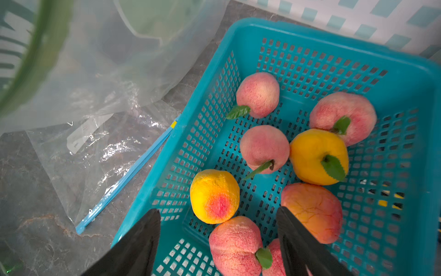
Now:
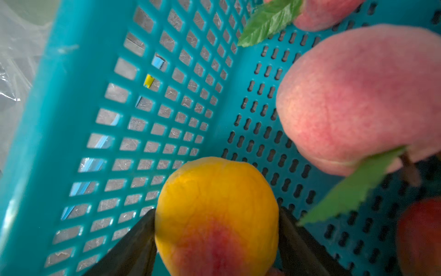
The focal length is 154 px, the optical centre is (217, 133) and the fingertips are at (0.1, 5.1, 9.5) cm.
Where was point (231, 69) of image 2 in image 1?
[222, 127]
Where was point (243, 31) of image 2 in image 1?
[228, 113]
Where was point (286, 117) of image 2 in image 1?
[242, 150]
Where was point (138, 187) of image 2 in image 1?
[175, 179]
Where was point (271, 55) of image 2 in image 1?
[239, 123]
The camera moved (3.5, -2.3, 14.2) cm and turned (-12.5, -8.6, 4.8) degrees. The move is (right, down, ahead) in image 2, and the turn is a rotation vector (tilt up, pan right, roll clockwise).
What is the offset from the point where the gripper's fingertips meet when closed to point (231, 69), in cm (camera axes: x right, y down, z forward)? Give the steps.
Match in image 1: (222, 127)
Lens distortion: small, but non-square pixels can throw off triangulation
Depth by eye ≈ 13.3 cm
Right of the camera ≈ 1.3 cm
Down from the camera ≈ -5.1 cm
Offset = (right, down, depth) - fingertips = (1.3, -5.1, 13.3) - (0.1, 5.1, 9.5) = (1.2, -10.2, 3.8) cm
If I closed now, would that point be between the fingertips? no
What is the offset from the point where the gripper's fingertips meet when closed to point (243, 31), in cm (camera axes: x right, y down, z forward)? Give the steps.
Match in image 1: (228, 113)
Lens distortion: small
With the camera's turn undone = (228, 113) rotated by (12.5, 8.6, -4.8) degrees = (250, 74)
Shift in y = 74 - 31 = 43 px
Pixels from centre = 74 - 133 = -59 px
Depth = (focal length · move down - pixels from centre · move ahead) / shift = (154 · (-2.3) - (-59) · 14.2) / 43 = (-354.2 - (-837.8)) / 43 = 483.6 / 43 = 11.2 cm
Right of the camera ≈ 1.9 cm
Down from the camera ≈ -6.9 cm
Offset = (right, down, depth) - fingertips = (1.9, -6.9, 11.2) - (0.1, 5.1, 9.5) = (1.8, -12.0, 1.7) cm
If I closed now, would that point be between the fingertips? no
